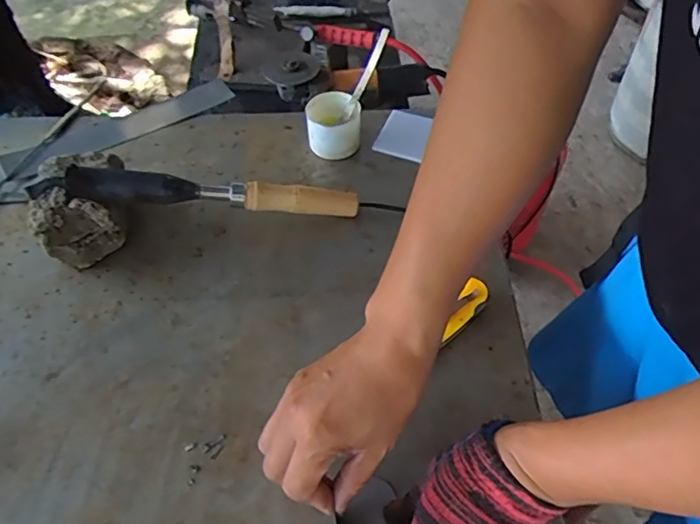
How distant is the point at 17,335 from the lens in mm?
555

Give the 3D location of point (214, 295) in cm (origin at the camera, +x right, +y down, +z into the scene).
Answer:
(-13.7, 3.4, 58.1)

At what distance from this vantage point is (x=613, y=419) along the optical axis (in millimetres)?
327

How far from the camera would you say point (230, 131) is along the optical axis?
73.1cm

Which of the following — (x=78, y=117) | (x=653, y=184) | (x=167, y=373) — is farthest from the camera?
(x=78, y=117)

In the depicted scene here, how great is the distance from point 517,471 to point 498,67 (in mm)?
257

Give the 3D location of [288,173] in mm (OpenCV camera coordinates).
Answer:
(-73, -104, 678)

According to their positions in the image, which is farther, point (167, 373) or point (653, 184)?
point (167, 373)

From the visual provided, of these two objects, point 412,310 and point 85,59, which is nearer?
point 412,310

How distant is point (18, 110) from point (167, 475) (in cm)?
119.2

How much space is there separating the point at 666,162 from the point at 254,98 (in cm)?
81.5

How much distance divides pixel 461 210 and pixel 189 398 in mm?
300

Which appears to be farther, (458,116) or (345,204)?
(345,204)

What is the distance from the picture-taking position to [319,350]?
53.9 cm

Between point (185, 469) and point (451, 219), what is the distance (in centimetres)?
30.0

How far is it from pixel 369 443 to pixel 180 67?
6.641ft

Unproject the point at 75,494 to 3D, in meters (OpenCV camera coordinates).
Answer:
(-0.222, 0.188, 0.464)

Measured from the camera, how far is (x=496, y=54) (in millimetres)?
355

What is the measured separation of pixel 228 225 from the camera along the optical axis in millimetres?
633

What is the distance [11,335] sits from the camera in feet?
1.822

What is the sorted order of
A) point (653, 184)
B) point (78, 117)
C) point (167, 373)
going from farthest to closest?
1. point (78, 117)
2. point (167, 373)
3. point (653, 184)

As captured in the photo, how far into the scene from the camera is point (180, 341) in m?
0.548

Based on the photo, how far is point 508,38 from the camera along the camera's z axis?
1.140 ft
